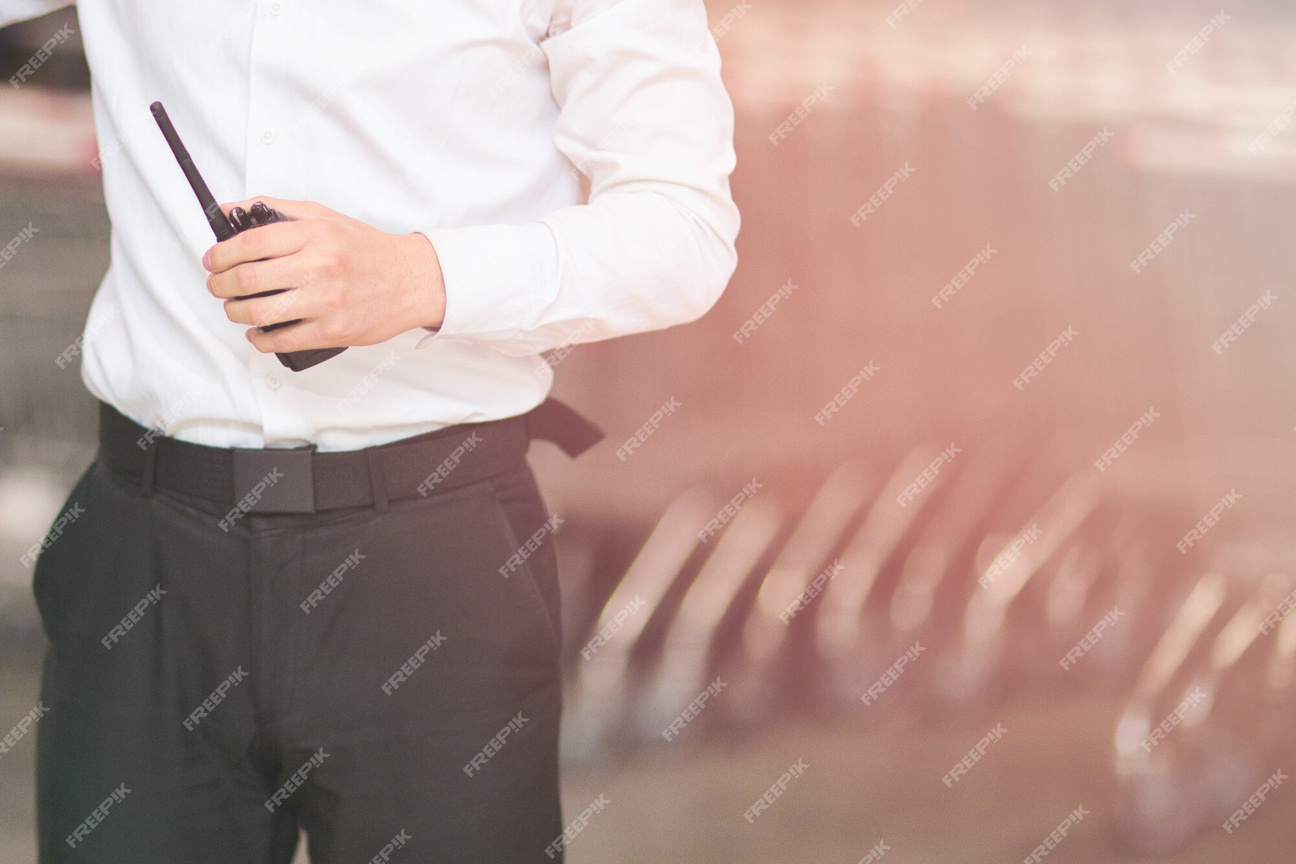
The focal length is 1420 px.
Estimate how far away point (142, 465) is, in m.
0.958
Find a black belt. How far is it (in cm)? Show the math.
Location: (335, 470)
Edges: (106, 466), (600, 439)
Span in pixels = sqrt((600 - 106)^2 + (466 - 439)^2) = 495 px
Real span ≈ 32.8 cm
Depth = focal length * real span / span in pixels = 1420 * 32.8 / 495 = 94.1 cm
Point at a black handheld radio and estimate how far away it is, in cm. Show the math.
Location: (234, 230)
Edges: (157, 103), (315, 365)
Span in pixels = sqrt((315 - 157)^2 + (365 - 103)^2) = 306 px
Real span ≈ 17.4 cm
Depth = focal length * real span / span in pixels = 1420 * 17.4 / 306 = 80.7 cm
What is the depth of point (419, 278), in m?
0.855
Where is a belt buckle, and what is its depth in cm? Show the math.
Location: (275, 480)
Edges: (233, 479), (313, 481)
Span in pixels = sqrt((313 - 233)^2 + (481 - 479)^2) = 80 px
Real span ≈ 5.2 cm
Depth = focal length * real span / span in pixels = 1420 * 5.2 / 80 = 92.3 cm
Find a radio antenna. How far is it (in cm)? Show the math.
Location: (193, 177)
Edges: (153, 103), (228, 239)
Span in pixels = sqrt((228 - 153)^2 + (239 - 103)^2) = 155 px
Real span ≈ 8.9 cm
Depth = focal length * real span / span in pixels = 1420 * 8.9 / 155 = 81.5 cm
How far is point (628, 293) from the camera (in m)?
0.928
